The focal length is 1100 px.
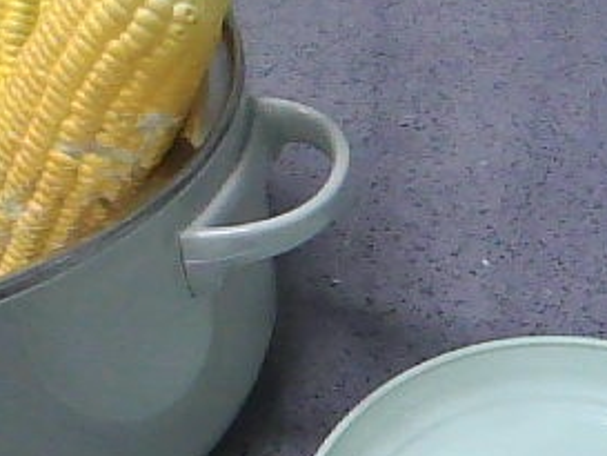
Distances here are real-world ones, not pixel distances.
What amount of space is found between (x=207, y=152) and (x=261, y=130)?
0.04m

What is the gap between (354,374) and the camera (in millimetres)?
439

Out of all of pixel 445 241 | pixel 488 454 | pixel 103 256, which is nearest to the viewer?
pixel 103 256

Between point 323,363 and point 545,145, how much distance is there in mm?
188

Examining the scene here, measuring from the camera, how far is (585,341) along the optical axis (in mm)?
410

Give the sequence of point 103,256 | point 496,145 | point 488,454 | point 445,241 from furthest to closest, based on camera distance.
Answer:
point 496,145 → point 445,241 → point 488,454 → point 103,256

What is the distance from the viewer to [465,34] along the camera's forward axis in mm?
639

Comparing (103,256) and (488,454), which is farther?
(488,454)

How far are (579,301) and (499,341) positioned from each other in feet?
0.24

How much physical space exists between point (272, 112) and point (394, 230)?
0.520ft

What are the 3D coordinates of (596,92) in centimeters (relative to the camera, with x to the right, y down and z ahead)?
(16.0, -7.5, 59.2)

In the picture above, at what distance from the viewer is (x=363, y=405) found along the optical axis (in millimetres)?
389

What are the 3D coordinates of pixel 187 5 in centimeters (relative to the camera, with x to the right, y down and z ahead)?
(-2.9, -5.7, 29.2)

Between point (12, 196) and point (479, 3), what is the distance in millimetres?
406

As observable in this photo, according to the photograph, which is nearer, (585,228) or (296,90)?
(585,228)

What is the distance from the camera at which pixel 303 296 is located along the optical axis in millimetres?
475

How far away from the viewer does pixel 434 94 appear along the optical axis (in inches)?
23.30

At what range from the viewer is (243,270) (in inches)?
14.12

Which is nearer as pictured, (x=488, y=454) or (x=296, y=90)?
(x=488, y=454)

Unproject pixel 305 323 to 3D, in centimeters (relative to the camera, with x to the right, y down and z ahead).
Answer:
(0.1, 4.0, 46.2)

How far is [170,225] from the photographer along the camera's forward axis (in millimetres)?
314

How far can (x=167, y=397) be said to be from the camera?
0.34 m

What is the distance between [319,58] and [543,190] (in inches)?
6.31
